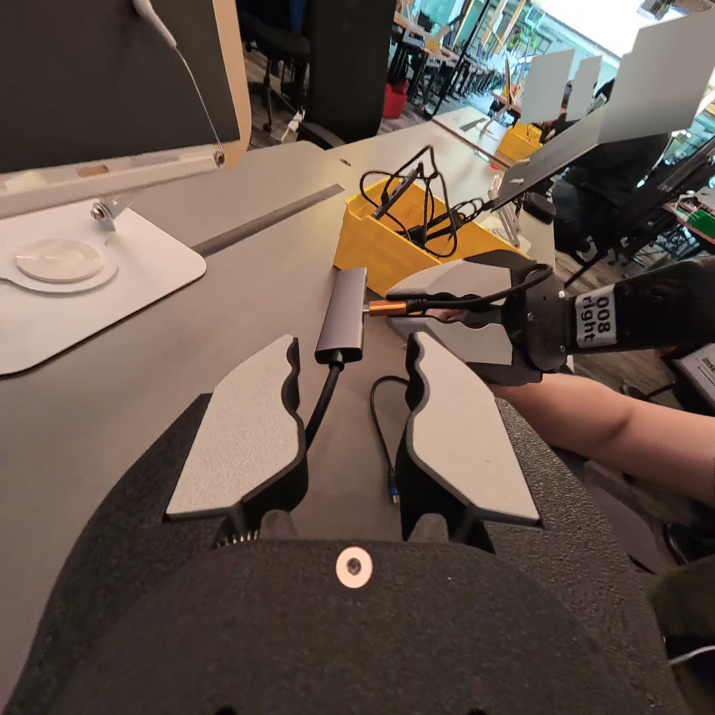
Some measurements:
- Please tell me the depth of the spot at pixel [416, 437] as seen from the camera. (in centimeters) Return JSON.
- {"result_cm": 8}
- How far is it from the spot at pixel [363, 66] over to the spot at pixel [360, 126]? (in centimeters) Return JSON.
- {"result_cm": 20}
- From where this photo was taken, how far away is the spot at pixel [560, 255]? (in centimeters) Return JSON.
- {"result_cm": 332}
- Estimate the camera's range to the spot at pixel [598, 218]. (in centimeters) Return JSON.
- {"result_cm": 174}
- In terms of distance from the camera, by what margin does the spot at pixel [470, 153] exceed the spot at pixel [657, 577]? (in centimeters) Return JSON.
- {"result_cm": 109}
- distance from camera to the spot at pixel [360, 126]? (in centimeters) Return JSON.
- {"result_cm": 136}
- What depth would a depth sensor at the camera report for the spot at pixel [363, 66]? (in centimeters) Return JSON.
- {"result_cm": 121}
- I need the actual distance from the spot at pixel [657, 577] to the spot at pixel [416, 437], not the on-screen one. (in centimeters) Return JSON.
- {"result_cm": 56}
